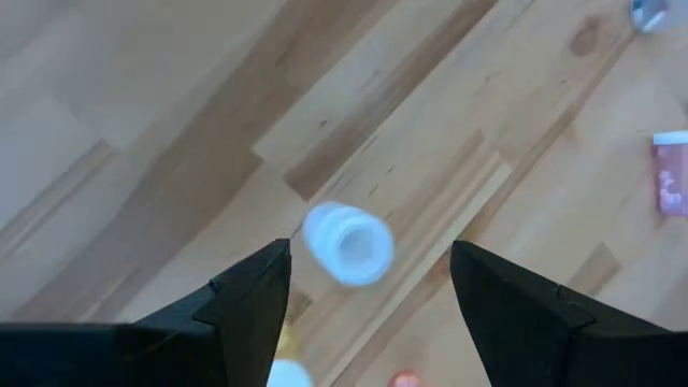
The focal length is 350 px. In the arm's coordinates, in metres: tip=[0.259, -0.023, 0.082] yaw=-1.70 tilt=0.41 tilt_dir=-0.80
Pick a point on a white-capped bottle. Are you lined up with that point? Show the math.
White-capped bottle: at (348, 244)
Going straight down, the gripper lands at: (348, 240)
Error right in the image ≈ 0.000 m
Error up in the image ≈ -0.002 m
Image right, in the arm's axes = (cos(yaw), sin(yaw)) = (cos(-1.70), sin(-1.70)) = (-0.129, -0.992)
Image up, in the arm's axes = (-sin(yaw), cos(yaw)) = (0.992, -0.129)
Move = error right · image right + error up · image up = 0.000 · (-0.129, -0.992) + (-0.002) · (0.992, -0.129) = (-0.002, 0.000) m
Goal = tip + move = (0.259, -0.023) + (-0.002, 0.000) = (0.257, -0.023) m
Distance to move = √((-0.002)² + 0.000²) = 0.002 m
Lined up (within 0.02 m)? 0.002 < 0.02, so yes
